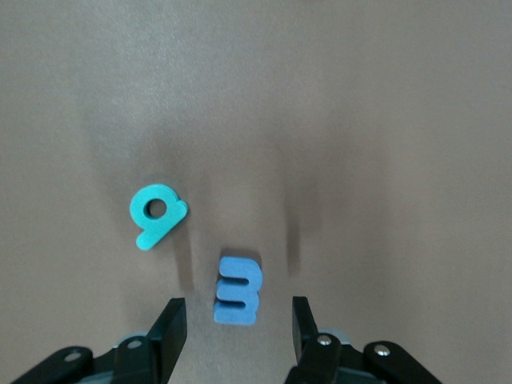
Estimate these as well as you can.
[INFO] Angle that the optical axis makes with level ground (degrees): 79
